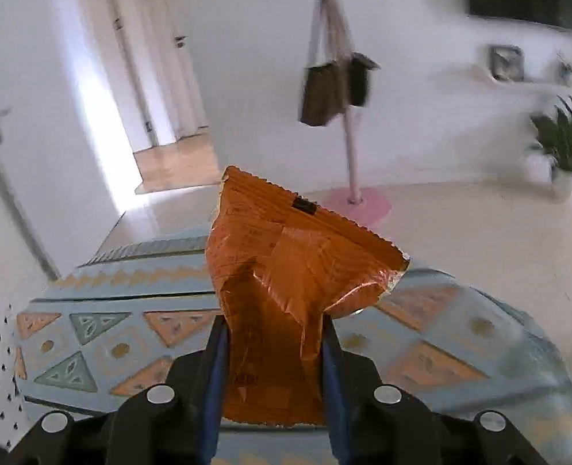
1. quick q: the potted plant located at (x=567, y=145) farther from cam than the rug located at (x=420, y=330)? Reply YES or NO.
YES
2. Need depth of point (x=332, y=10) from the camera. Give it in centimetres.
115.6 cm, roughly.
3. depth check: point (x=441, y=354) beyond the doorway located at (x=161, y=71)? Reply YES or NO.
NO
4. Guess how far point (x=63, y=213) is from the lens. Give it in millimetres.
It's 1542 mm away.
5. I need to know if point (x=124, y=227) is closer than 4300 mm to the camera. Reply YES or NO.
YES
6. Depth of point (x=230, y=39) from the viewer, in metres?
Depth: 1.453 m.
